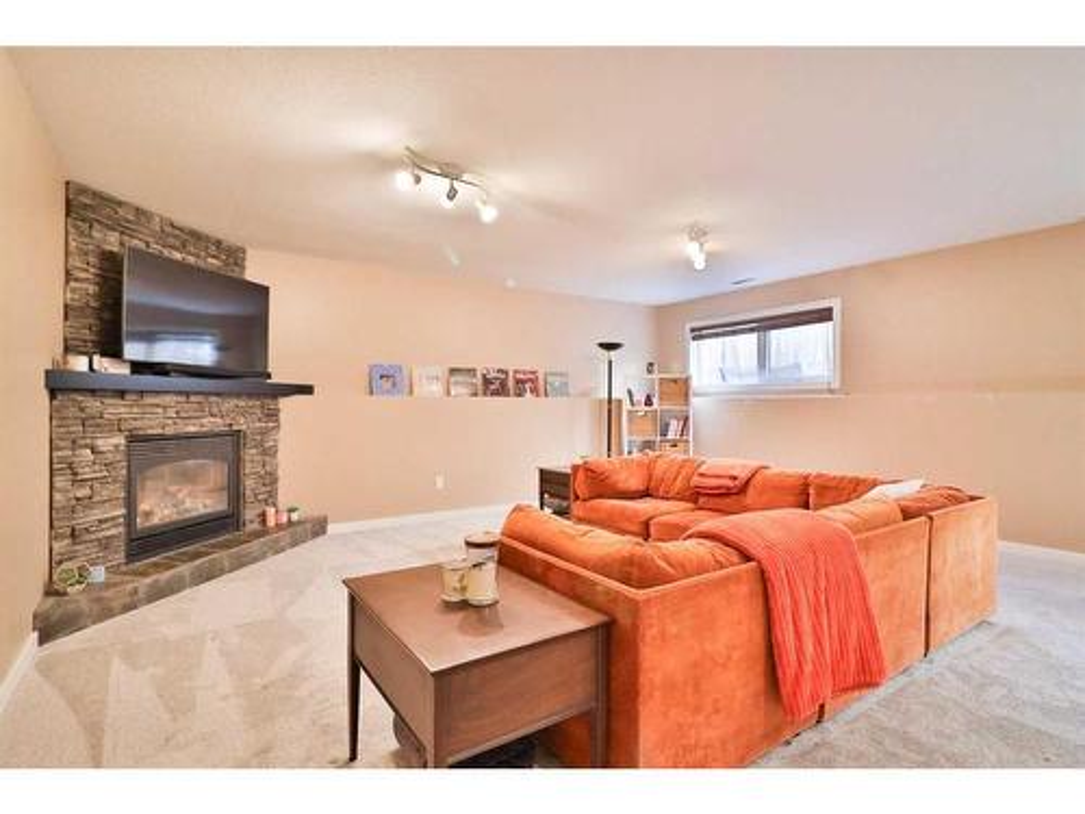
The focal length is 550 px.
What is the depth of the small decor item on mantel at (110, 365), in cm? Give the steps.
Edge pixels: (90, 362), (131, 367)
Physical size ≈ 23.2 cm
Apparent size = sqrt((131 - 90)^2 + (367 - 362)^2) = 41 px
Depth = focal length * physical size / apparent size = 550 * 23.2 / 41 = 311.2 cm
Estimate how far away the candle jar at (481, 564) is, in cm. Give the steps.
Edge pixels: (481, 531), (481, 606)
Physical size ≈ 20.3 cm
Apparent size = 606 - 531 = 75 px
Depth = focal length * physical size / apparent size = 550 * 20.3 / 75 = 148.9 cm
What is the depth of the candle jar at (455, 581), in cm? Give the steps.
Edge pixels: (455, 560), (455, 603)
Physical size ≈ 11.7 cm
Apparent size = 603 - 560 = 43 px
Depth = focal length * physical size / apparent size = 550 * 11.7 / 43 = 149.7 cm
